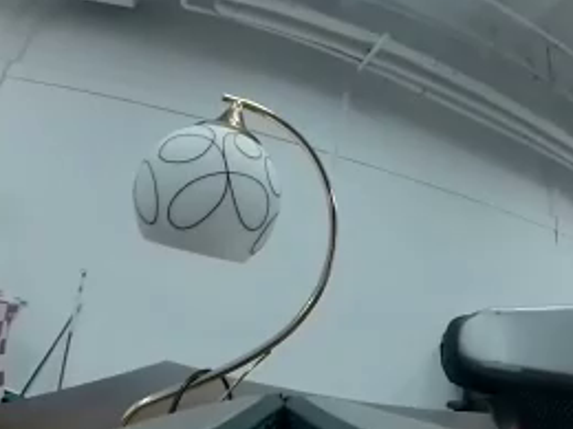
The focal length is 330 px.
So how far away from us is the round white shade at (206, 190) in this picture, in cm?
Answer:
23.3 cm
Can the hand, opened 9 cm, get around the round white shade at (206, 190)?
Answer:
Nope
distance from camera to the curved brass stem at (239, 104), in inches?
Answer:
12.2 in
